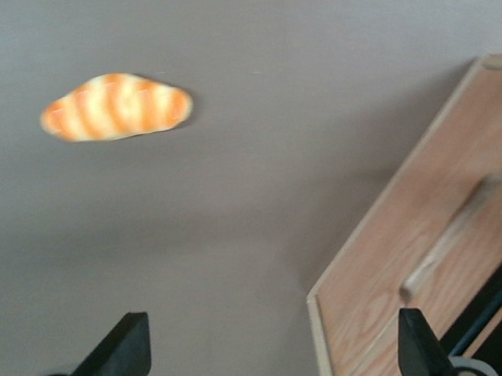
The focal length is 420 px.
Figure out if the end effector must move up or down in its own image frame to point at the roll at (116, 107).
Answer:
In the wrist camera image, pointing straight at the roll at (116, 107) requires the gripper to move up.
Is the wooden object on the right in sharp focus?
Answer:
No, the wooden object looks slightly blurry.
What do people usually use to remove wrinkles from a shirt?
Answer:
A clothes iron
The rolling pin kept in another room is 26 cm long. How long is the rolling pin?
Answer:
The rolling pin is 26 cm long.
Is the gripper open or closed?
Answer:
The gripper is open, with its two fingers spread apart.
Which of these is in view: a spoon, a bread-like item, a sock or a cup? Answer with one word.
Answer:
Bread
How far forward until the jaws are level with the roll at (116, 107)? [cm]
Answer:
The forward offset of the roll at (116, 107) from the gripper's fingertips along the gripper's pointing direction is 24.4 centimetres.
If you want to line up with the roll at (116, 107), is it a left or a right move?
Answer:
Horizontally, the roll at (116, 107) is offset from the gripper to the left.
